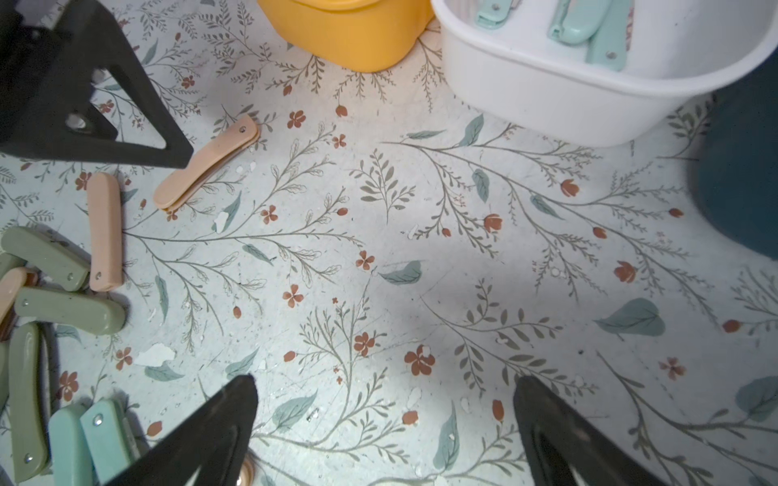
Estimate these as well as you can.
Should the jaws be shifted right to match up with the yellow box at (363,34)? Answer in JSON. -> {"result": false}
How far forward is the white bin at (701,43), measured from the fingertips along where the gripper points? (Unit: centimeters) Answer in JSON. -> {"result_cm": 14}
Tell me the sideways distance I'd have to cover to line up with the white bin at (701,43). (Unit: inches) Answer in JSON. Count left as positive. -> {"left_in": -8}
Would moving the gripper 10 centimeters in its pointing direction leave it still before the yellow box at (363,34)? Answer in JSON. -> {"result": true}
